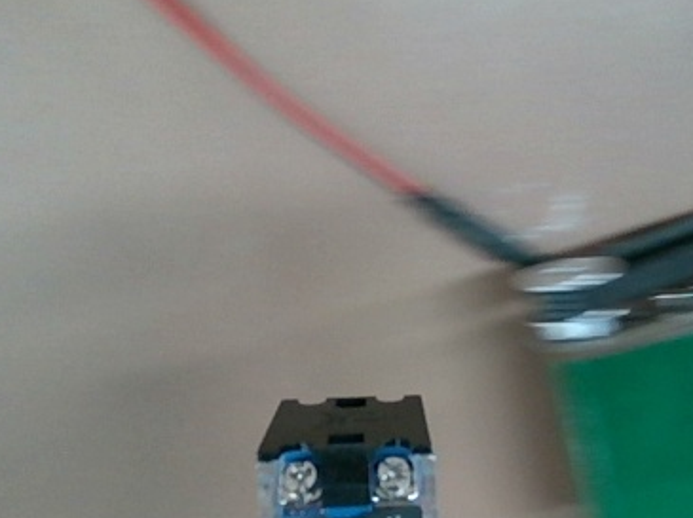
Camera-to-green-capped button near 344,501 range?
approx. 12.4 centimetres
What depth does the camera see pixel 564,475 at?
approx. 31.8 centimetres
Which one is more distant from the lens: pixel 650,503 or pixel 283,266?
pixel 283,266
